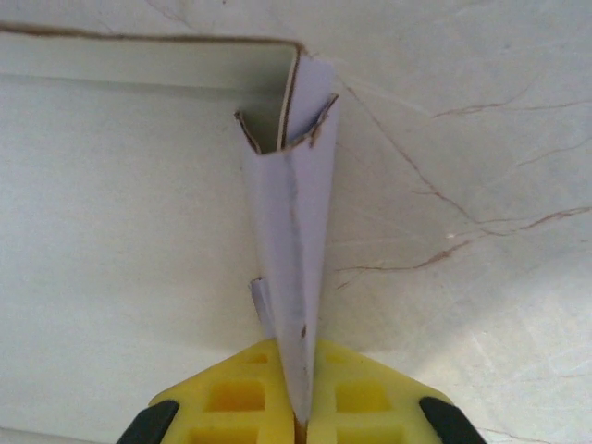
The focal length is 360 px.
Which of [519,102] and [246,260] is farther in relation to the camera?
[246,260]

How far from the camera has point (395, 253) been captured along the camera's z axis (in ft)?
0.266

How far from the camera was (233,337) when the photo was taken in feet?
0.326

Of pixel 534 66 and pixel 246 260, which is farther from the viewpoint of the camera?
pixel 246 260

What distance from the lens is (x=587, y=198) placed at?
7.0cm

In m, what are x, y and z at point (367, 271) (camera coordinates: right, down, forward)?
(0.018, 0.011, 0.084)

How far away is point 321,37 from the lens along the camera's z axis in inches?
2.47

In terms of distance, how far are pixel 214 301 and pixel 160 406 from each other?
0.034 metres

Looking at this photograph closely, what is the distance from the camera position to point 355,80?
65mm

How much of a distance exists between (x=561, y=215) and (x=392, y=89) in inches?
1.70

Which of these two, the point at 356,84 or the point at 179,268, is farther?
the point at 179,268

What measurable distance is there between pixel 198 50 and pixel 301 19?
0.019 m

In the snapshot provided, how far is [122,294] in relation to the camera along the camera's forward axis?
0.097 meters

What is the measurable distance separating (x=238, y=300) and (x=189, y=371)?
0.112 ft

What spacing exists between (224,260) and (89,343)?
5.6 centimetres

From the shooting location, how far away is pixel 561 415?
3.88 inches

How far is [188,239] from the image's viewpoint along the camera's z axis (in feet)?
0.282

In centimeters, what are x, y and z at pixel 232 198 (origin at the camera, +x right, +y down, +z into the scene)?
(-1.3, -0.5, 8.0)

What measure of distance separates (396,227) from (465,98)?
0.028 metres

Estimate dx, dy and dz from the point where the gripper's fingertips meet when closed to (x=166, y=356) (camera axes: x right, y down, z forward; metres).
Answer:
(-0.039, 0.004, 0.014)

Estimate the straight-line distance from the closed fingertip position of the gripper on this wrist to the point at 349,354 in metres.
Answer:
0.017

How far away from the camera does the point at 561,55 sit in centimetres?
6.0

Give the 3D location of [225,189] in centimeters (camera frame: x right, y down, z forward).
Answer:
(-1.4, -0.7, 7.9)

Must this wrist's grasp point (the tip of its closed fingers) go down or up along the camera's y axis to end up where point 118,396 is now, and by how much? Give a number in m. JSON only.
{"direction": "down", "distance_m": 0.022}

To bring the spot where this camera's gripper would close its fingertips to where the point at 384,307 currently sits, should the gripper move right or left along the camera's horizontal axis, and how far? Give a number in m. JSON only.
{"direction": "right", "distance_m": 0.021}
